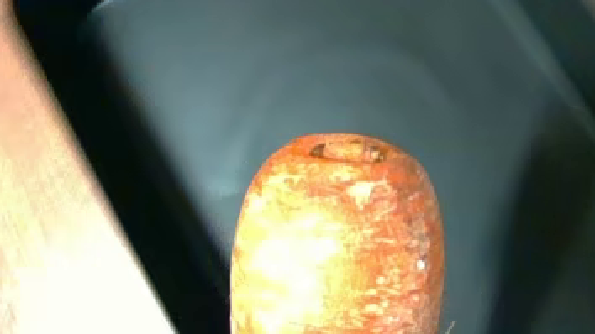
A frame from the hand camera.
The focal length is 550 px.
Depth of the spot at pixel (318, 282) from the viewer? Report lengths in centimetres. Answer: Roughly 7.0cm.
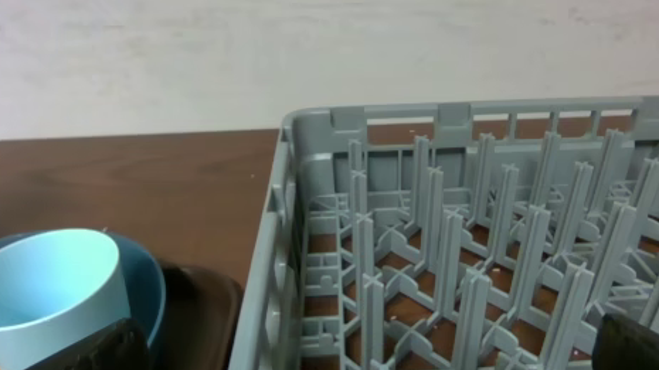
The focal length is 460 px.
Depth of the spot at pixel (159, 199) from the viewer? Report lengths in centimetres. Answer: Roughly 48.4cm.
